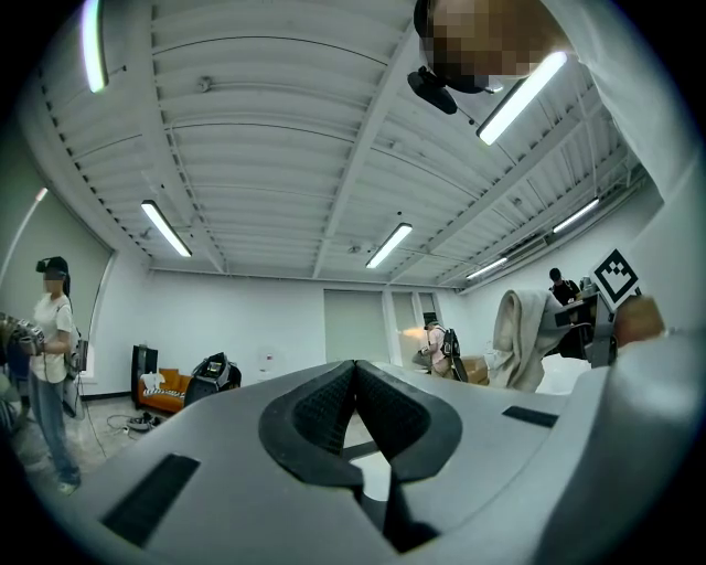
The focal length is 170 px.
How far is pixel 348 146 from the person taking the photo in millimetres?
1390

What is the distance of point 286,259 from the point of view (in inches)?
127.94

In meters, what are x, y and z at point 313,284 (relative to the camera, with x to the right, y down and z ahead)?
(-0.899, 0.129, 3.791)

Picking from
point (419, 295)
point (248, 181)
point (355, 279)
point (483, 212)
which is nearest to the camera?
point (248, 181)

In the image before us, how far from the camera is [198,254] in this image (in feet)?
8.495

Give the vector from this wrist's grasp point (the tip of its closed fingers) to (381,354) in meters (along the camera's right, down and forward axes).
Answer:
(0.684, 1.805, 3.698)

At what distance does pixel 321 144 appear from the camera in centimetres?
134.2

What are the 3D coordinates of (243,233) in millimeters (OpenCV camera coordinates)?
(-1758, -728, 2349)

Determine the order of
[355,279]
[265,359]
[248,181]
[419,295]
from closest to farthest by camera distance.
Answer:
[248,181] → [265,359] → [355,279] → [419,295]

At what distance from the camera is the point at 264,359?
2.645 m

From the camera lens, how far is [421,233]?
9.291 feet

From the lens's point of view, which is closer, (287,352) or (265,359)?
(265,359)

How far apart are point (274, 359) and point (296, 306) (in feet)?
3.853

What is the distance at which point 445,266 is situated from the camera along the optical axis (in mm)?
4192

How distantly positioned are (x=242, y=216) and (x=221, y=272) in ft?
5.229

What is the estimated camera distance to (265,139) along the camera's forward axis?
119.1cm

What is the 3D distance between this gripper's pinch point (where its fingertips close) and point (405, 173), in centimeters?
214.8

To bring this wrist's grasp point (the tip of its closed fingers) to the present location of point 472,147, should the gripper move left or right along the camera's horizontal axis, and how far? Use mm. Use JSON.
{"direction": "right", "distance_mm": 1346}

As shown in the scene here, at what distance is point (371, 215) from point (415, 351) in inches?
144.21

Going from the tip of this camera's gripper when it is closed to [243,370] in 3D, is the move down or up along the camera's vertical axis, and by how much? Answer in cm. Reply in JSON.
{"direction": "down", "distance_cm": 167.7}

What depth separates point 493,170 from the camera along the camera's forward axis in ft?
5.157

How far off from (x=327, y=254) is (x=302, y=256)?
486 mm

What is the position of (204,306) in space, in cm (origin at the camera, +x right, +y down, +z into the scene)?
(-300.5, 56.3, 270.1)

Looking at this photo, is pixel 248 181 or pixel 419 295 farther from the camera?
pixel 419 295

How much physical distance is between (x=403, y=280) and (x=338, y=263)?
6.543 feet

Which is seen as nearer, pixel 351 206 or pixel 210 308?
pixel 351 206

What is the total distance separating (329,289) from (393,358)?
7.575 ft
